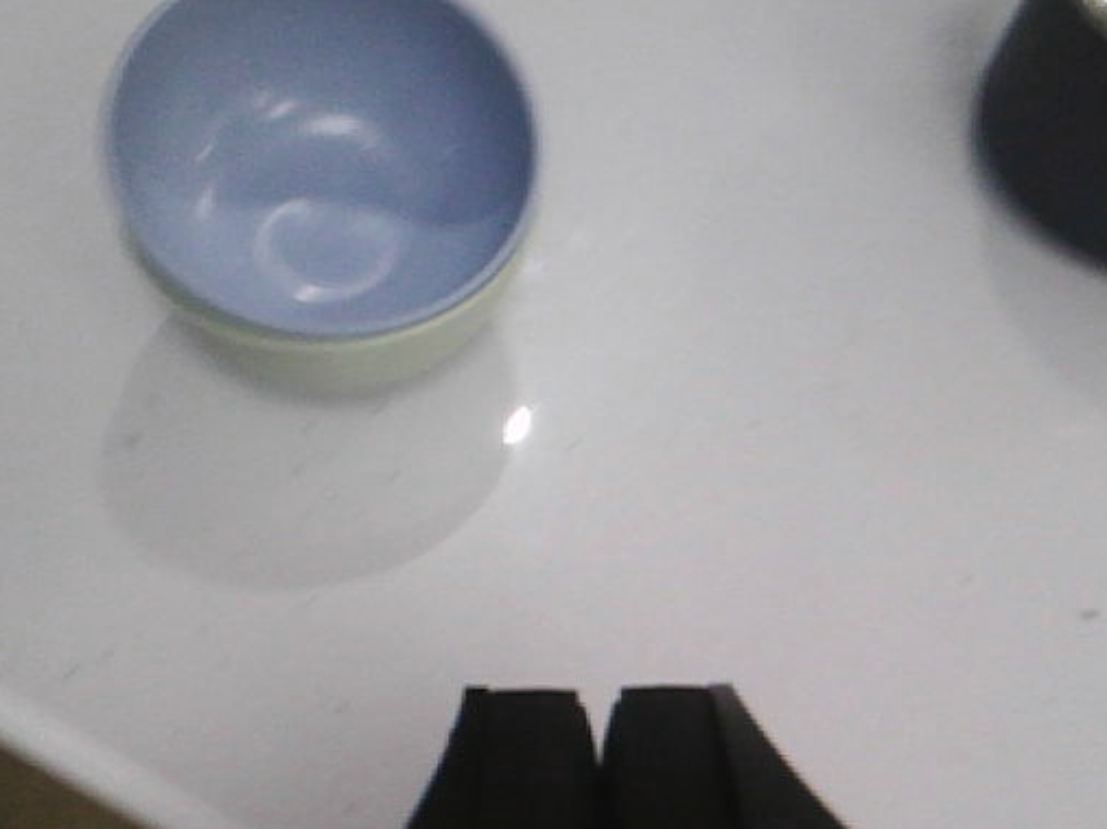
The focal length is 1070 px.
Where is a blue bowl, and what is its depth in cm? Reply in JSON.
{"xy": [320, 147], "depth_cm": 39.7}
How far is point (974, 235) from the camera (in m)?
0.455
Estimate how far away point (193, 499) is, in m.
0.354
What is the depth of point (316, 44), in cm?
38.1
